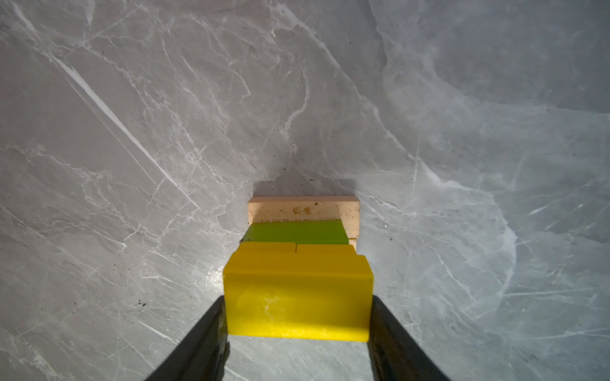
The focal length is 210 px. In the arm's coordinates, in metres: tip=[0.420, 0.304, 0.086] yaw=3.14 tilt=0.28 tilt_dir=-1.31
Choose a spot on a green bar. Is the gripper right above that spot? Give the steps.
Green bar: at (297, 232)
Going straight down, the gripper lands at: (296, 307)
Error right in the image ≈ -0.002 m
Error up in the image ≈ 0.017 m
Image right, in the arm's axes = (cos(yaw), sin(yaw)) = (cos(3.14), sin(3.14)) = (-1.000, 0.002)
Image up, in the arm's axes = (-sin(yaw), cos(yaw)) = (-0.002, -1.000)
Move = error right × image right + error up × image up = -0.002 × (-1.000, 0.002) + 0.017 × (-0.002, -1.000) = (0.002, -0.017) m
Target = tip + move = (0.420, 0.304) + (0.002, -0.017) = (0.422, 0.287) m
Length of the move = √(0.002² + (-0.017)²) = 0.017 m
Lined up (within 0.02 m)? 0.017 < 0.02, so yes
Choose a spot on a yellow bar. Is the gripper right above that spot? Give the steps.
Yellow bar: at (297, 280)
Going straight down, the gripper lands at: (296, 307)
Error right in the image ≈ 0.001 m
Error up in the image ≈ 0.017 m
Image right, in the arm's axes = (cos(yaw), sin(yaw)) = (cos(3.14), sin(3.14)) = (-1.000, 0.002)
Image up, in the arm's axes = (-sin(yaw), cos(yaw)) = (-0.002, -1.000)
Move = error right × image right + error up × image up = 0.001 × (-1.000, 0.002) + 0.017 × (-0.002, -1.000) = (-0.001, -0.017) m
Target = tip + move = (0.420, 0.304) + (-0.001, -0.017) = (0.419, 0.287) m
Length of the move = √((-0.001)² + (-0.017)²) = 0.017 m
Lined up (within 0.02 m)? 0.017 < 0.02, so yes
